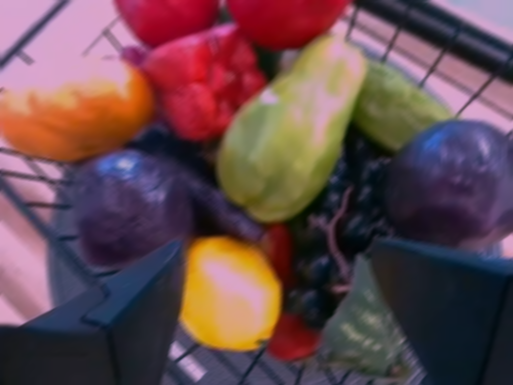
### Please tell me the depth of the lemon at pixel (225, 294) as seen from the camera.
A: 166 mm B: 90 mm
A

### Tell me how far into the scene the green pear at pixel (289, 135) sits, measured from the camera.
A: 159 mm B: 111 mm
A

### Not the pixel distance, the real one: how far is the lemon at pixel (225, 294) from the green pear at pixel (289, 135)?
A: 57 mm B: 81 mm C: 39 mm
B

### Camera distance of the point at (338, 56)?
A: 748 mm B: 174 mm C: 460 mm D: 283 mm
B

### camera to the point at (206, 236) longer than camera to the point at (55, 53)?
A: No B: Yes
A

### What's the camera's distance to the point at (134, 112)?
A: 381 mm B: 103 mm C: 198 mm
C

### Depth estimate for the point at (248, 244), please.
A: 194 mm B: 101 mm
A

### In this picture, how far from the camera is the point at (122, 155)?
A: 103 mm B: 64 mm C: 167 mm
C

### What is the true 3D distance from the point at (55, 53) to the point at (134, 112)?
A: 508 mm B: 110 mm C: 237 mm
C

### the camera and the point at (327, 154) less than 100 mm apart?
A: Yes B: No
B

